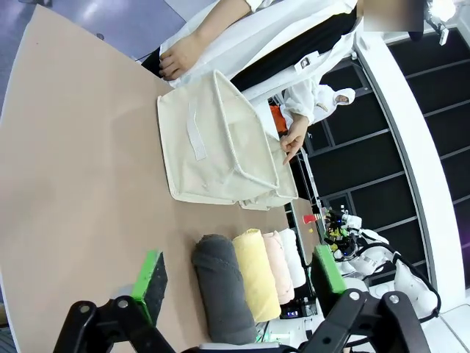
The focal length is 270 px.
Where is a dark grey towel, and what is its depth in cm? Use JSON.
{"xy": [230, 323], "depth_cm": 39.8}
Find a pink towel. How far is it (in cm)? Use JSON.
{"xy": [273, 243], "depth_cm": 75.0}
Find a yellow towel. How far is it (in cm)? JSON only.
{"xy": [250, 250], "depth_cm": 58.7}
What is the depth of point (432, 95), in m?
3.781
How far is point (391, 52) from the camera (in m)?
4.086
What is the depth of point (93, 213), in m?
0.297
